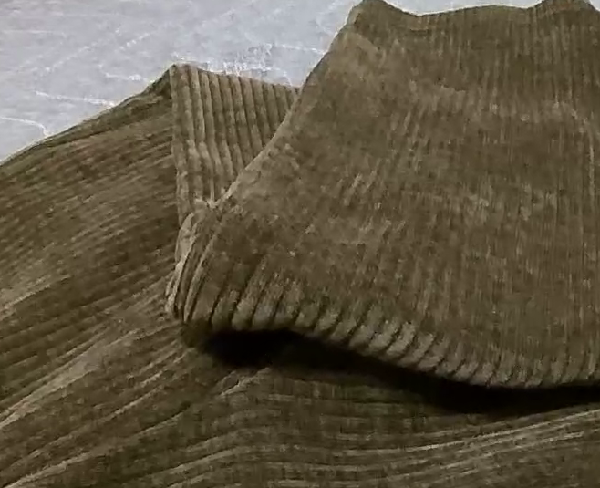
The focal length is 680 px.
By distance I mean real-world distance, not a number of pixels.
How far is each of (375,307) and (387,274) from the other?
0.019m

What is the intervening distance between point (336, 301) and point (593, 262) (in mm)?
113

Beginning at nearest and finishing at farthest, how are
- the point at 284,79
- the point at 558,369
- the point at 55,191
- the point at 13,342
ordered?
the point at 558,369 → the point at 13,342 → the point at 55,191 → the point at 284,79

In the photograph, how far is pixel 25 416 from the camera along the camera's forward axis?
0.239 m

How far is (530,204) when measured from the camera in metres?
0.292

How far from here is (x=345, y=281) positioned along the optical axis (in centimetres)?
22.9

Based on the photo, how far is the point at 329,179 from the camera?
30.5 cm

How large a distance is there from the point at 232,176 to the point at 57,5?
361 mm

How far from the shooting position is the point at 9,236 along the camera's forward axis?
0.335 m

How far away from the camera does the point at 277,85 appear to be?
397 mm

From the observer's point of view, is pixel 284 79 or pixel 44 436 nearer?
pixel 44 436

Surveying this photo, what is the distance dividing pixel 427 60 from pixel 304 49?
0.097 m

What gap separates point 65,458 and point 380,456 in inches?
4.48

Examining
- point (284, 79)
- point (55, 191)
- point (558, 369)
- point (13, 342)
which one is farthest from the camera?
point (284, 79)

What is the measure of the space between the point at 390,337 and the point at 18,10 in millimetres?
538

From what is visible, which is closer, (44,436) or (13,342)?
(44,436)

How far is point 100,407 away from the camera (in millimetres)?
240

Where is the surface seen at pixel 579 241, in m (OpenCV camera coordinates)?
(0.117, -0.003, 0.271)

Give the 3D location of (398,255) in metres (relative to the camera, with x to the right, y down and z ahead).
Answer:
(0.037, 0.004, 0.252)

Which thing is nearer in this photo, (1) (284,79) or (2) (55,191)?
(2) (55,191)

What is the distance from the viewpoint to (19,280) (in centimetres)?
30.6

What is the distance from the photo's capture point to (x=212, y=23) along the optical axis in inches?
20.23

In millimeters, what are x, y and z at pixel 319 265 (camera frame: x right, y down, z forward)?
(7, 7, 232)
